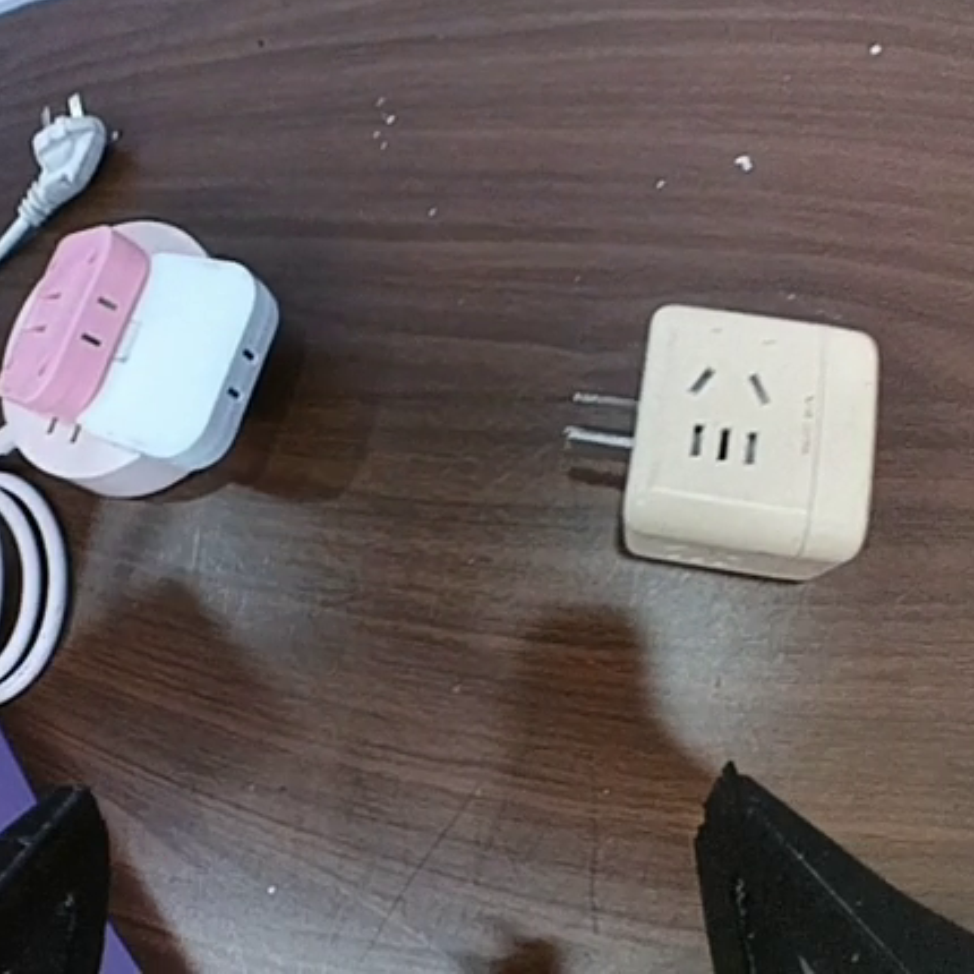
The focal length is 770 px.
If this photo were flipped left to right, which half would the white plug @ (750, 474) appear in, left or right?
left
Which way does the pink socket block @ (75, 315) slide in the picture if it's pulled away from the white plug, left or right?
left
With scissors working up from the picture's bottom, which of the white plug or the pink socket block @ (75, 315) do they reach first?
the white plug
